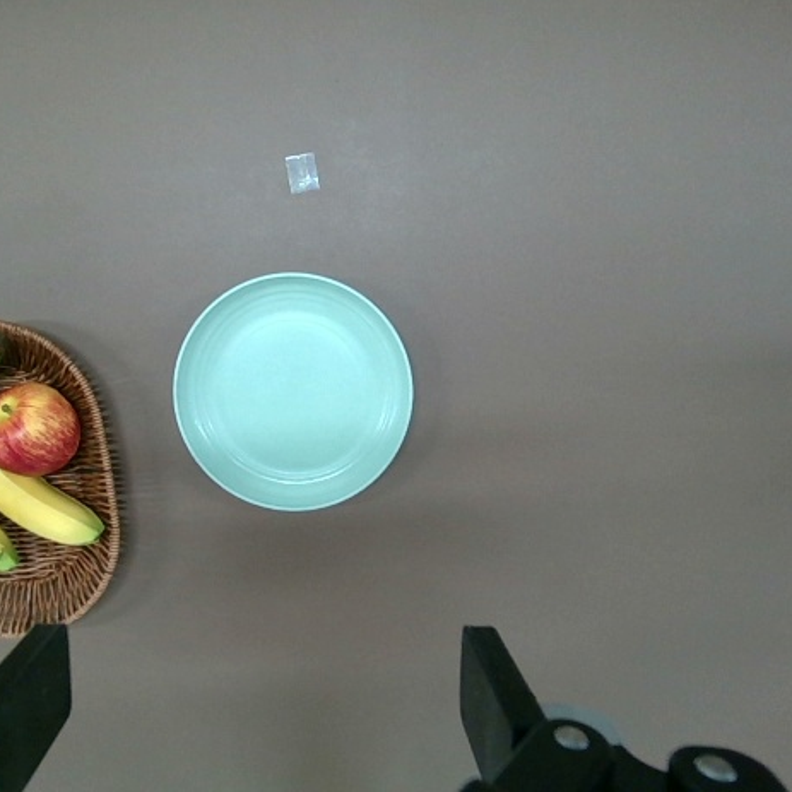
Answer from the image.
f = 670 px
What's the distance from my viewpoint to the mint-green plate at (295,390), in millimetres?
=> That's 565 millimetres.
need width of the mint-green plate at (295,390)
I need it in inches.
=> About 7.8 inches across.
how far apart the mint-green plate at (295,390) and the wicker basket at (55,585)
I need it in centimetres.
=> That's roughly 28.0 centimetres.
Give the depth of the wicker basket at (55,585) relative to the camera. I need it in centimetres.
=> Somewhere near 59.4 centimetres.
